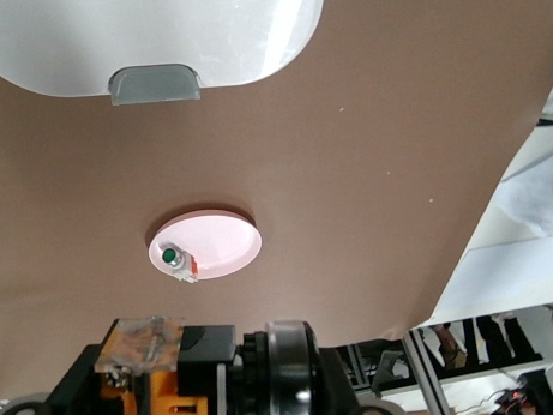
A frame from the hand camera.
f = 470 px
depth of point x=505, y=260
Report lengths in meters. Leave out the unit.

1.074

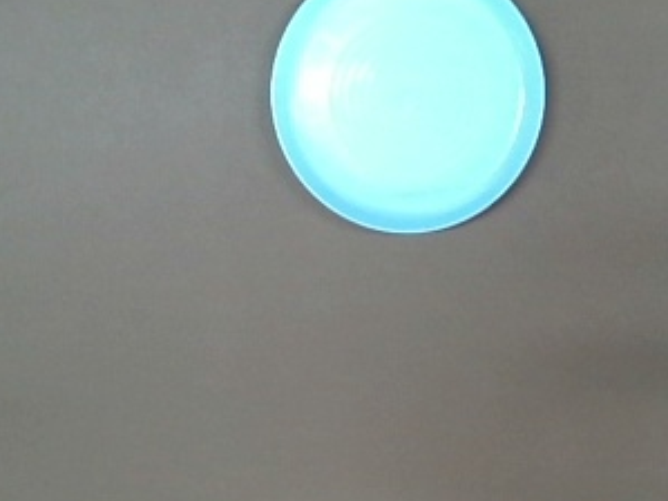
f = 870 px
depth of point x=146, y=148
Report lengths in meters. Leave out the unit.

0.637

